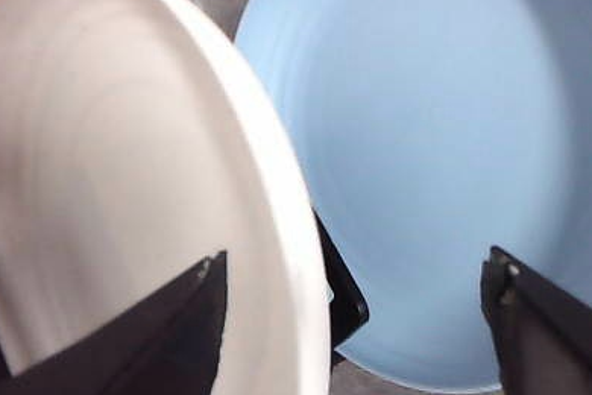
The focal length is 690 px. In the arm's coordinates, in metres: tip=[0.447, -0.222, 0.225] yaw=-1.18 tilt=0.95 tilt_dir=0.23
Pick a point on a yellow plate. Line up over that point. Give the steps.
Yellow plate: pixel (111, 208)
Going straight down, the gripper lands at: (340, 302)
Offset right in the picture ≈ -0.063 m
Offset up in the picture ≈ 0.057 m
Picture right, in the arm's axes = (cos(yaw), sin(yaw)) = (cos(-1.18), sin(-1.18)) = (0.381, -0.925)
Picture up, in the arm's axes = (-sin(yaw), cos(yaw)) = (0.925, 0.381)
Move = offset right × picture right + offset up × picture up = -0.063 × (0.381, -0.925) + 0.057 × (0.925, 0.381) = (0.029, 0.080) m
New position = tip + move = (0.447, -0.222) + (0.029, 0.080) = (0.476, -0.142) m
Distance to move = √(0.029² + 0.080²) = 0.085 m
Lined up before moving (within 0.02 m)? 0.085 ≥ 0.02, so no
